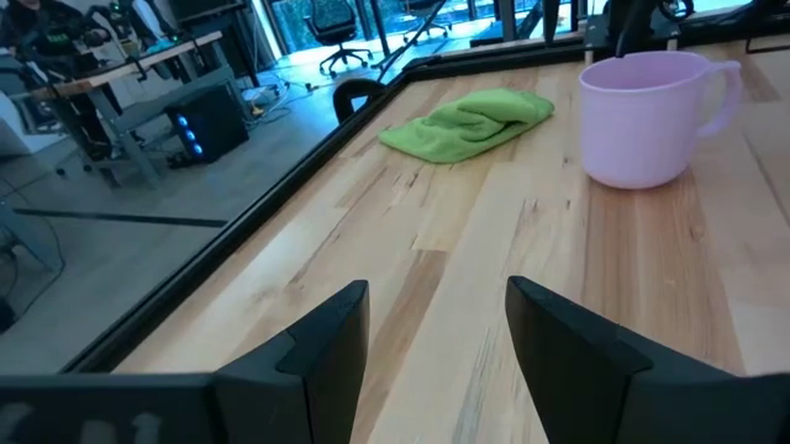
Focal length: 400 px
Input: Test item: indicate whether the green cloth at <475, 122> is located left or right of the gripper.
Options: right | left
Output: right
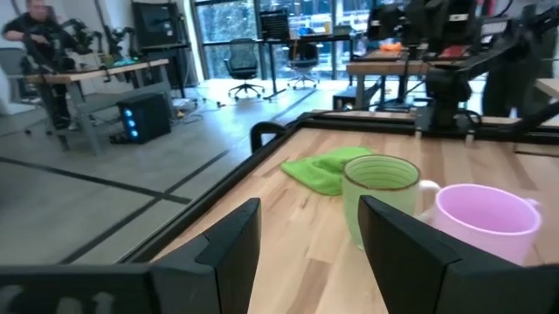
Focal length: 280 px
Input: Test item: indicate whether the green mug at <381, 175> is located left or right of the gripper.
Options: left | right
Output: right
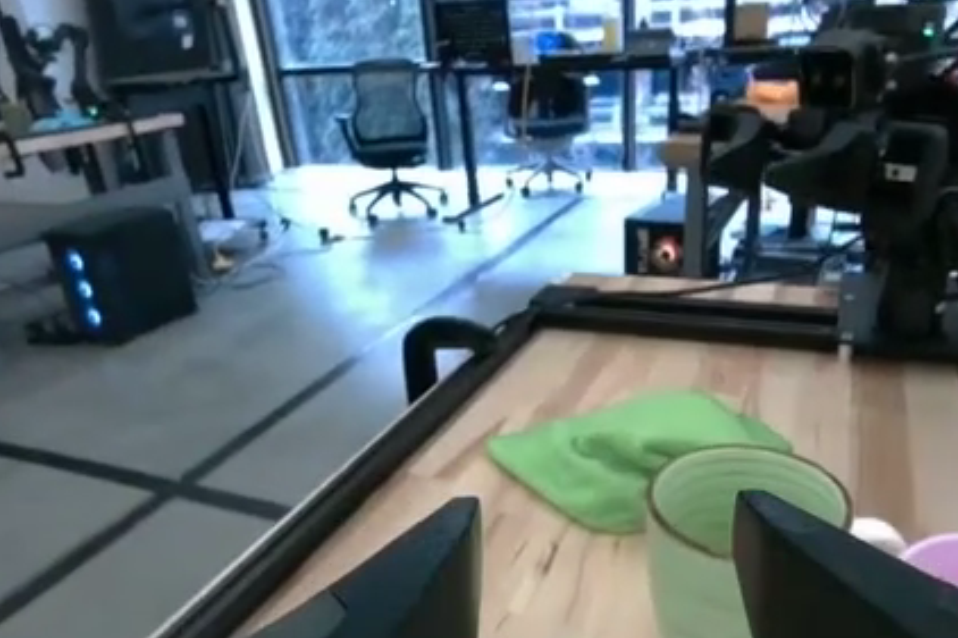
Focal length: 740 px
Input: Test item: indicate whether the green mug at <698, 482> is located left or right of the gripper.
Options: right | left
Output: right
